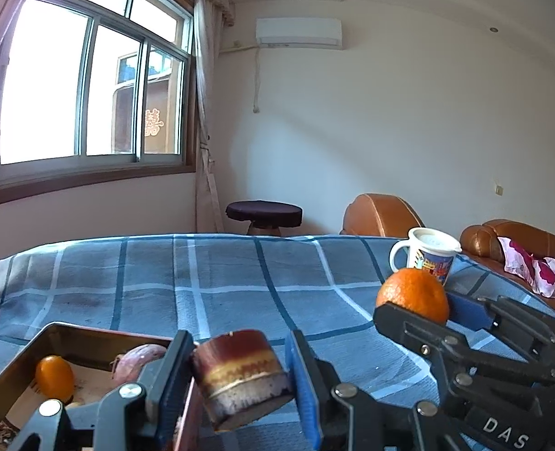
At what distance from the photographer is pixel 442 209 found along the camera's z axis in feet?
7.629

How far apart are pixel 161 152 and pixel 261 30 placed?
1481 mm

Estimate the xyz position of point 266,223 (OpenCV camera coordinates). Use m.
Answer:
(-0.080, -0.012, 2.105)

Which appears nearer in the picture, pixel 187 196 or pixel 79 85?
pixel 79 85

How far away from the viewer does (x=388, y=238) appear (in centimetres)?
53.5

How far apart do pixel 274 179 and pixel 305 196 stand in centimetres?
32.6

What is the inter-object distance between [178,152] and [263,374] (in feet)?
7.615

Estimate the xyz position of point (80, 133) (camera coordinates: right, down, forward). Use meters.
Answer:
(-0.968, -0.518, 1.106)

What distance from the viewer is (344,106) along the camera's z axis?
2308 mm

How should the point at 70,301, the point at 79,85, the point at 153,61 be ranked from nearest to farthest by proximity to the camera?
the point at 70,301, the point at 79,85, the point at 153,61

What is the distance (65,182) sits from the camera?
39.67 inches

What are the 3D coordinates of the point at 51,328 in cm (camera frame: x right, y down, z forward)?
(-19.4, 8.3, 16.9)

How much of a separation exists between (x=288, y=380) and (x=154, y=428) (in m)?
0.050

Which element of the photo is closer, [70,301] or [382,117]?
[70,301]

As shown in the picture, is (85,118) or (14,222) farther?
(85,118)

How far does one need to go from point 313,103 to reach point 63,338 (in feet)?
8.335

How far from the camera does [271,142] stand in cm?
248.1

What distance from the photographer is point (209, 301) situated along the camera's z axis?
32.1cm

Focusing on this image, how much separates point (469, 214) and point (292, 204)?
5.830 ft

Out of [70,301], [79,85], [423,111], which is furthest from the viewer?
[423,111]

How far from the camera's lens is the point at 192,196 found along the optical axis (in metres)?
2.331

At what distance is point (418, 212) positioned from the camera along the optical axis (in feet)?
7.805

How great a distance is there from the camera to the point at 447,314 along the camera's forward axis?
0.134 meters
